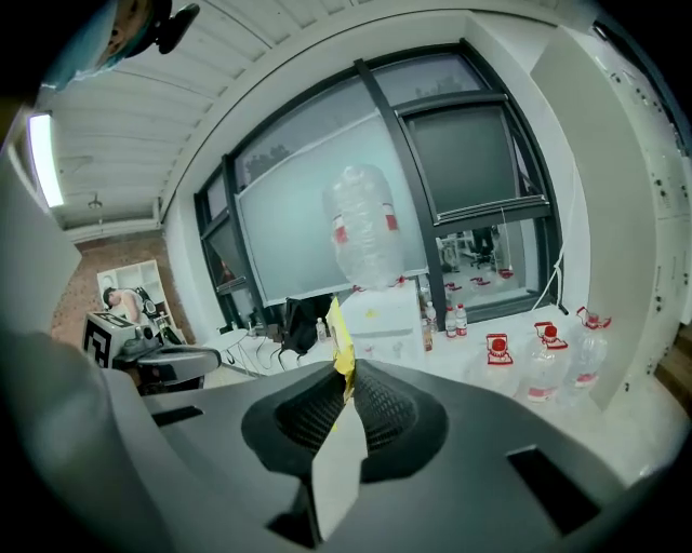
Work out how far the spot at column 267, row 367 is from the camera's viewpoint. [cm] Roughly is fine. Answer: 143 cm
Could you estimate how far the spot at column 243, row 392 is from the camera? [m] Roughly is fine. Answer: 0.05 m
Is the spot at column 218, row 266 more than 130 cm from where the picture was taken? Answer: yes
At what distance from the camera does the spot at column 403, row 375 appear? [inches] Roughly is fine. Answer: 3 in
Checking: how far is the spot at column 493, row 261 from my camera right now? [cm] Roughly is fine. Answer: 103 cm
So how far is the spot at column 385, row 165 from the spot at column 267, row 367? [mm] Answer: 2070 mm
